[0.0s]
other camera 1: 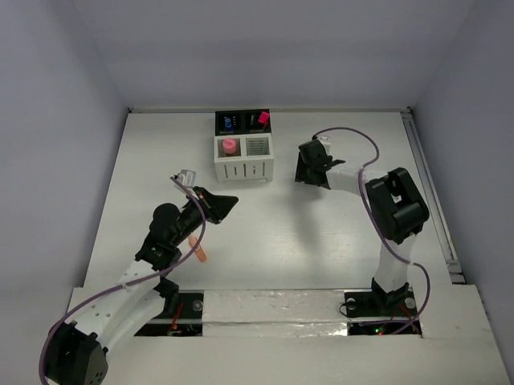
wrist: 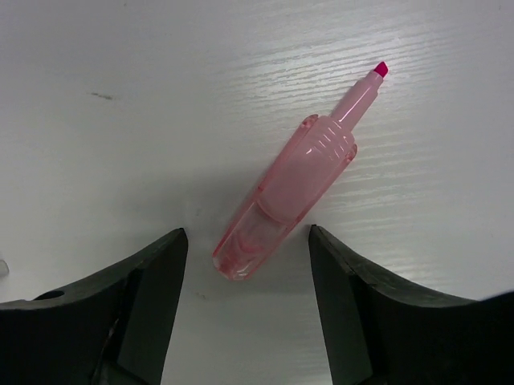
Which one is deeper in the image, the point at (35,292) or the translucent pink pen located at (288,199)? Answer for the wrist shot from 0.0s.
point at (35,292)
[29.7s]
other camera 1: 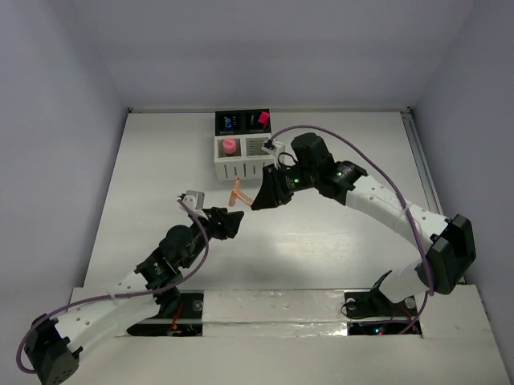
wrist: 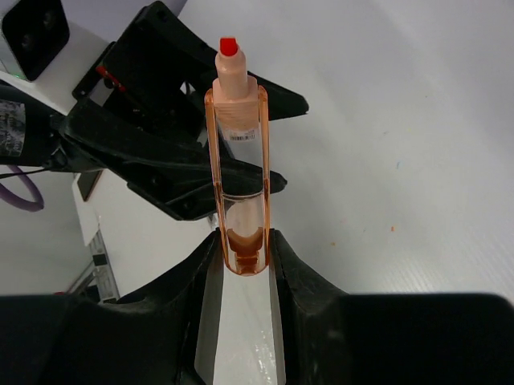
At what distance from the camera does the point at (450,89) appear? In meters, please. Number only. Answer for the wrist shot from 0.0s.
0.140
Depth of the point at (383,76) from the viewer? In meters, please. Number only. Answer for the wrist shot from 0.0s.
0.140
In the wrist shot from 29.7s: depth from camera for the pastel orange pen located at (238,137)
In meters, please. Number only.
0.139
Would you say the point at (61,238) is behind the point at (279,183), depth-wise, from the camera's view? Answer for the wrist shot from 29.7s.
yes
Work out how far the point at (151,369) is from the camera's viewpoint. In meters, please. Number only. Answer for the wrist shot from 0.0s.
0.102
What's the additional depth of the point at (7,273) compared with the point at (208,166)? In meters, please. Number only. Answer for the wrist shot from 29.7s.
0.999
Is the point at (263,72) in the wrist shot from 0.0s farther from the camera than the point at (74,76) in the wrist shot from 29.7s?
no
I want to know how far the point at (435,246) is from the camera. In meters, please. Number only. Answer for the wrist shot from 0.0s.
0.151
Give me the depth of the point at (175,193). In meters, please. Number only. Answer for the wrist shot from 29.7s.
0.211
